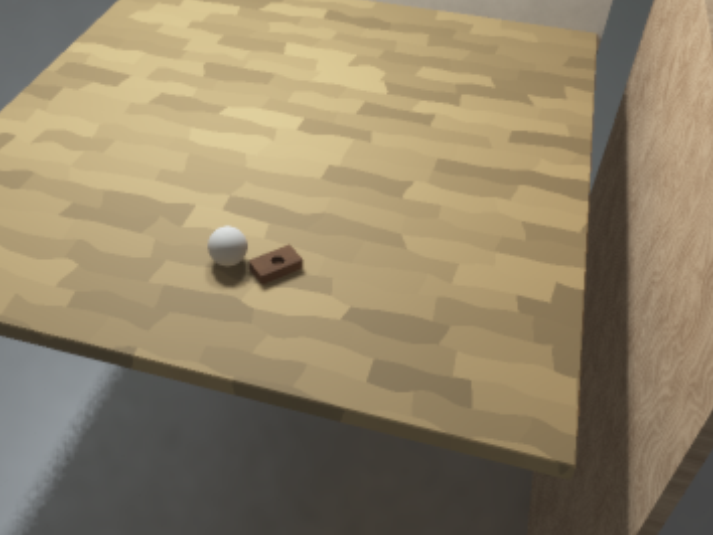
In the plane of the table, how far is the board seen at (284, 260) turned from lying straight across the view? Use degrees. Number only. 34
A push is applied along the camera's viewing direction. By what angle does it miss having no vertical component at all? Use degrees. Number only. 44
